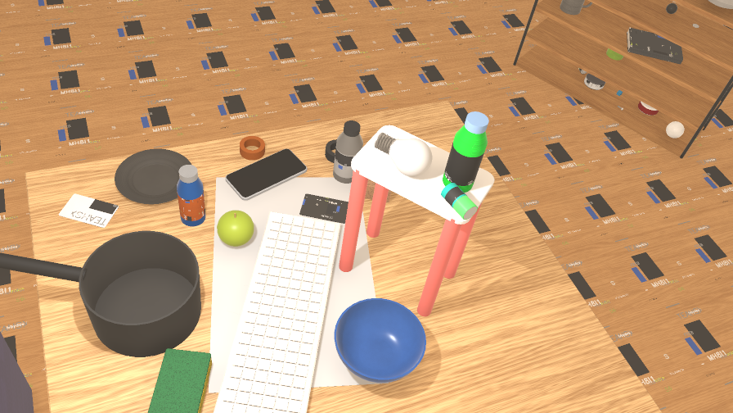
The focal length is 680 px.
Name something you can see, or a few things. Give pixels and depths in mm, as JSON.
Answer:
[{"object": "phone", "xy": [265, 174], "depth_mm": 1285}, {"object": "bottle", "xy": [347, 152], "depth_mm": 1243}, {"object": "bowl", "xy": [379, 340], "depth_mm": 1082}]

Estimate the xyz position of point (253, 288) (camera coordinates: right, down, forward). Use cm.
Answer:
(-18.5, 13.3, 110.7)

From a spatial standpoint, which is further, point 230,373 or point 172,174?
point 172,174

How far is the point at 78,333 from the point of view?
103.2cm

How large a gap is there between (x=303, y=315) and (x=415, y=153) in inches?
12.93

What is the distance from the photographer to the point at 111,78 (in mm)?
2596

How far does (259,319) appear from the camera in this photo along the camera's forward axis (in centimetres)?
106.6

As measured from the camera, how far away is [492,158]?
8.387 ft

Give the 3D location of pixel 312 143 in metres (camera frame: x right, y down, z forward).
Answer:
(-0.110, -0.126, 1.367)

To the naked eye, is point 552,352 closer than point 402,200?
Yes

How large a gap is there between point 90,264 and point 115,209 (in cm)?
20.0

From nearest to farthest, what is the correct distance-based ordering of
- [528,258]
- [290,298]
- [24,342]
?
[290,298], [528,258], [24,342]

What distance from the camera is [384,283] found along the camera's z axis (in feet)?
3.810

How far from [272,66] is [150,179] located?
159.9cm

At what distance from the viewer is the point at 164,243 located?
1.073 m

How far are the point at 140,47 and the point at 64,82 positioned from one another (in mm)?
340

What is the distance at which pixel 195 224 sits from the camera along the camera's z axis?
1190mm

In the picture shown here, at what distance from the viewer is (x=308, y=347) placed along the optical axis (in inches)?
41.11
